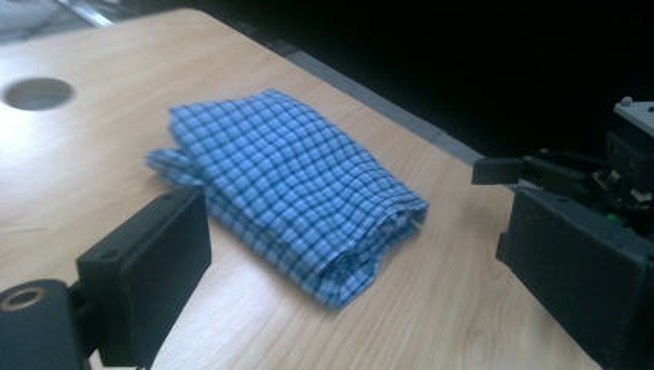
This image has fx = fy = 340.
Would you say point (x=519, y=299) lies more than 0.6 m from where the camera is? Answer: No.
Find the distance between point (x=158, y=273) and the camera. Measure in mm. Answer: 69
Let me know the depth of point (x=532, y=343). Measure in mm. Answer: 253
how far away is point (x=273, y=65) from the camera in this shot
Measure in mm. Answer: 433
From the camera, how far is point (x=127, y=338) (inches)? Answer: 2.4
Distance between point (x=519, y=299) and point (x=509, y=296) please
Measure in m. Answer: 0.008
